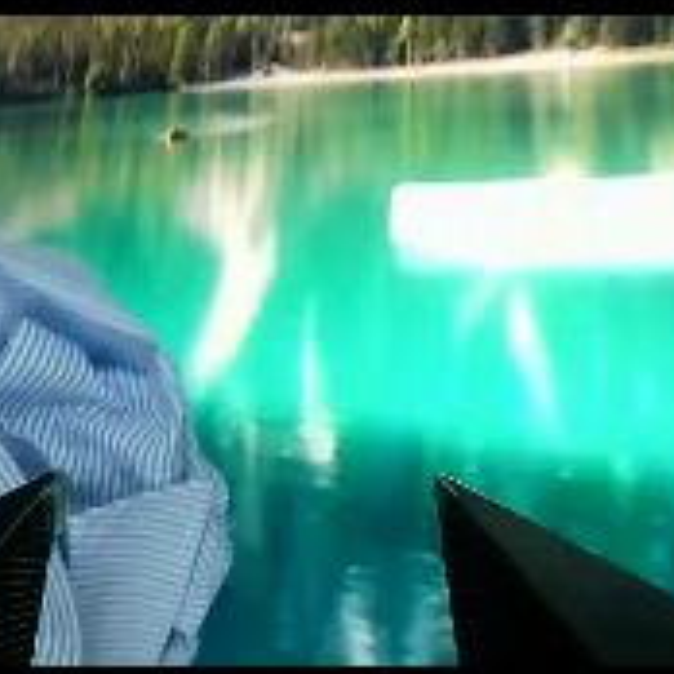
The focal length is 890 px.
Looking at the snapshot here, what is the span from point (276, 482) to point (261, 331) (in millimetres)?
76

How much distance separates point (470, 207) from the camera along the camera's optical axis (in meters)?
0.438

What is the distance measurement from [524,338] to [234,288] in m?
0.143

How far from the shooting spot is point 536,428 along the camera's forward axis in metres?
0.406

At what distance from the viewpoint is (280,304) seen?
44.3 centimetres

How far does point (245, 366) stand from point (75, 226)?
129 millimetres

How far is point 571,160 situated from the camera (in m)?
0.434

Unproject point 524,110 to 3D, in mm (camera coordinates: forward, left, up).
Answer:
(445, -89, 108)

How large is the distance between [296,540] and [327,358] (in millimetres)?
89

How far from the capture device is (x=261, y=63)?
475mm

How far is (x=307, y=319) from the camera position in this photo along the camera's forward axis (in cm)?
43.9

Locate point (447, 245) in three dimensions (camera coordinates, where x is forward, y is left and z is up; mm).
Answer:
(436, -52, 43)

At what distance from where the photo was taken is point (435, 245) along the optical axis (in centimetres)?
43.7

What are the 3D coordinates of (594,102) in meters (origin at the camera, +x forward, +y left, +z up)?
(0.439, -0.119, 0.109)

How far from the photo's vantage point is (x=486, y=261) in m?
0.430

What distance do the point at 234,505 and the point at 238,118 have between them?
20.4 centimetres

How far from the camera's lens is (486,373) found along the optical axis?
417mm

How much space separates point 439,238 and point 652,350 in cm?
10.8
